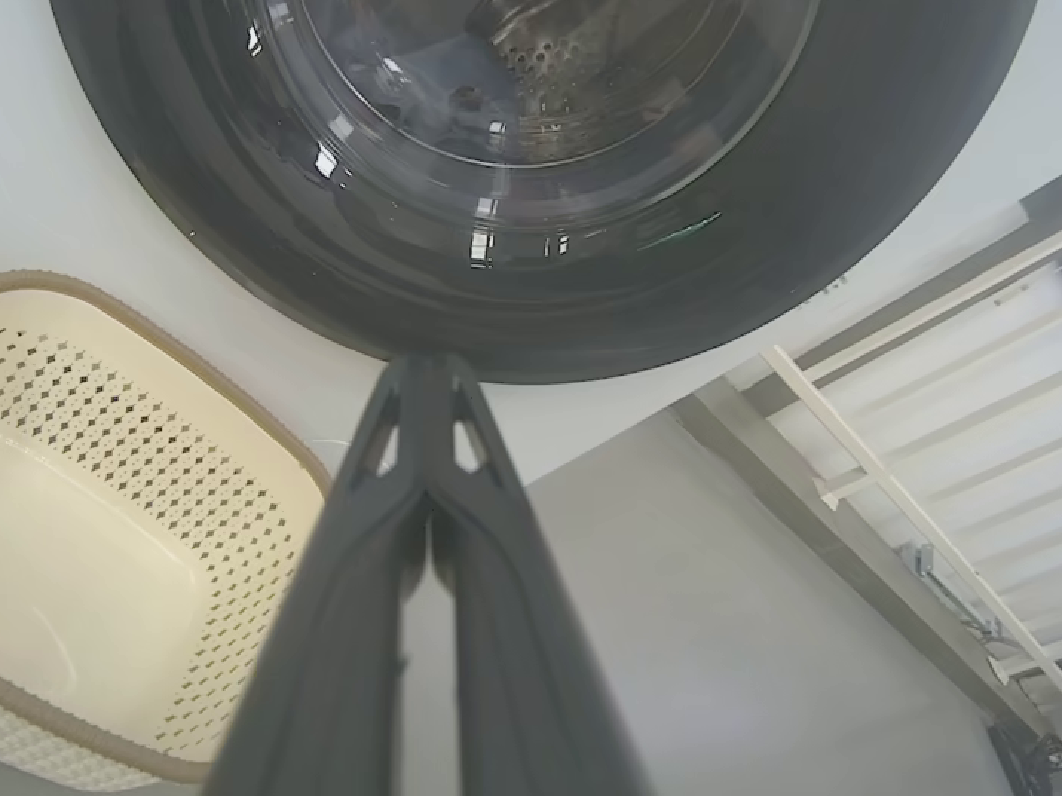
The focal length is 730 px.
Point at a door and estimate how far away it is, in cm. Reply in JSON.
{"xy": [952, 24], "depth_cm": 33.8}
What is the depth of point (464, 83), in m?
0.429
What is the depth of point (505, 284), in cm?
46.6
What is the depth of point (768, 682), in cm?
122.0
